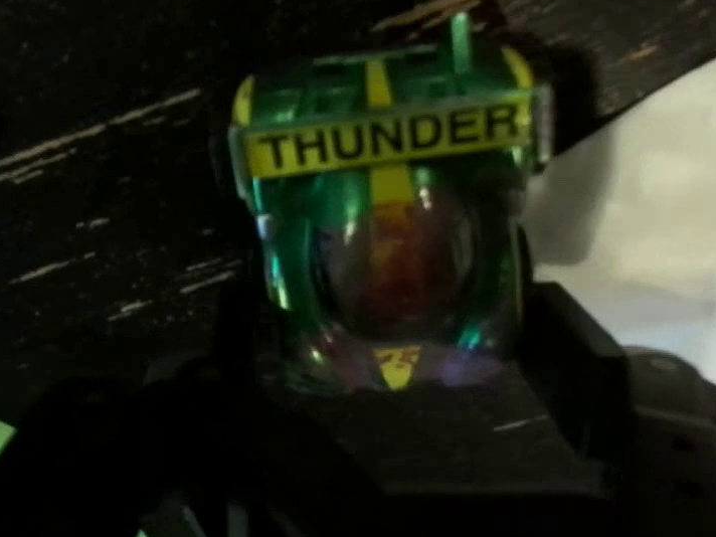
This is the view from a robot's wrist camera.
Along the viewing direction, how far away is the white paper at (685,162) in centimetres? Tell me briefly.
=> 17.0 cm or so.
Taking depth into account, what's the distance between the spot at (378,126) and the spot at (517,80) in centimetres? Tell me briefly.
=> Around 2.5 cm.
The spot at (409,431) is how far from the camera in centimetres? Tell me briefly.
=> Somewhere near 20.3 cm.
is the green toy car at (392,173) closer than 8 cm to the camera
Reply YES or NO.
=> NO
